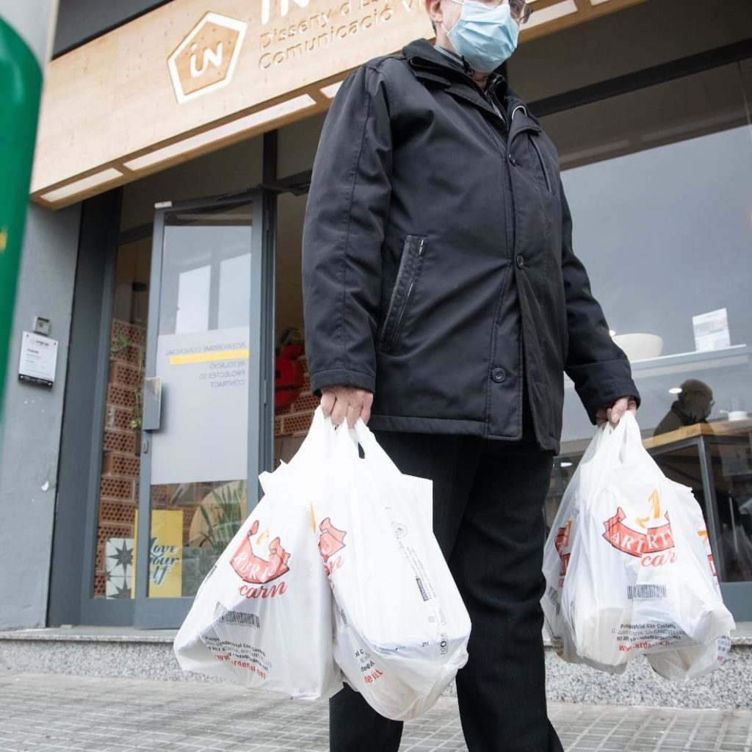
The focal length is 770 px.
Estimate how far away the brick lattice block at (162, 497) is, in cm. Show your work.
Edges: (160, 485), (160, 509)
True span ~ 14.4 cm
Span in pixels = 509 - 485 = 24 px
Depth = focal length * true span / span in pixels = 770 * 14.4 / 24 = 462.0 cm
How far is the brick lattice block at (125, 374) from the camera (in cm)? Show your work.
Edges: (108, 371), (142, 379)
True span ~ 24.7 cm
Span in pixels = sqrt((142 - 108)**2 + (379 - 371)**2) = 35 px
Depth = focal length * true span / span in pixels = 770 * 24.7 / 35 = 543.4 cm
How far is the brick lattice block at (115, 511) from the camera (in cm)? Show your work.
Edges: (98, 509), (135, 513)
True span ~ 25.0 cm
Span in pixels = sqrt((135 - 98)**2 + (513 - 509)**2) = 37 px
Depth = focal length * true span / span in pixels = 770 * 25.0 / 37 = 520.3 cm
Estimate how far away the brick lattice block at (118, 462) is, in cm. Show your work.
Edges: (102, 462), (139, 466)
True span ~ 26.1 cm
Span in pixels = sqrt((139 - 102)**2 + (466 - 462)**2) = 37 px
Depth = focal length * true span / span in pixels = 770 * 26.1 / 37 = 543.2 cm
